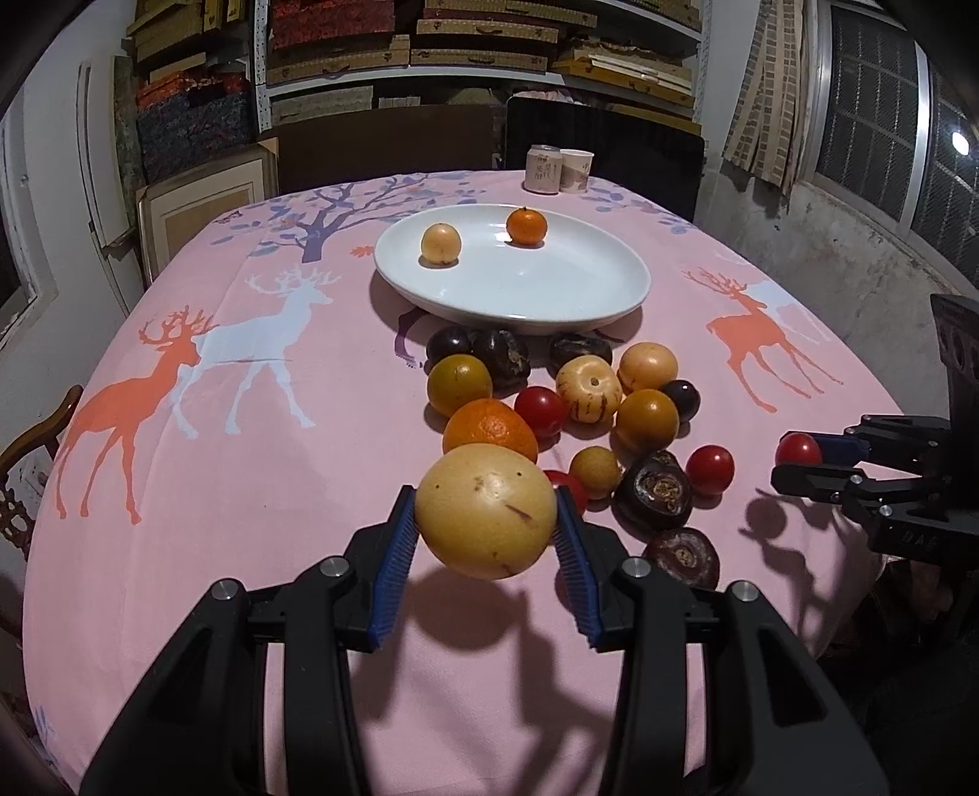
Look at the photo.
Would turning the camera to the left make the cloth at (257, 490) drift toward the edge of the frame?
=> no
Would a gripper nudging the cloth at (257, 490) straight to the image's closest side edge push it right or left?
=> left
